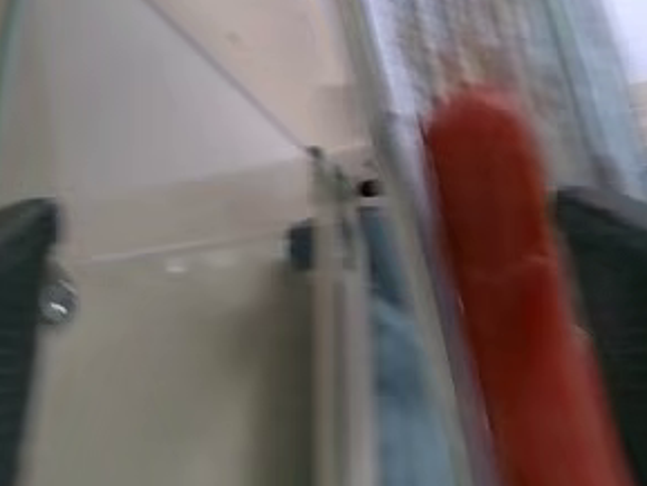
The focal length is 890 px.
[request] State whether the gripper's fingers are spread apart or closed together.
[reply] The gripper's fingers are spread apart.
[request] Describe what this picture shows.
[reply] A blurry, tilted close-up shows a long red object with a rounded end near dark gripper fingers, beside pale surfaces and a narrow gap with something blue in it.
[request] Which is further off, the surface at (323,254) or the point at (520,350)?
[reply] the surface at (323,254)
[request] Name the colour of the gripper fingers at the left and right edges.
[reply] Dark grey or black
[request] What depth would a depth sensor at the camera report for the surface at (263,45)? [centimeters]
[reply] 38.6 cm
[request] The surface at (359,368) and the surface at (54,220): which of them is farther from the lens?
[reply] the surface at (359,368)
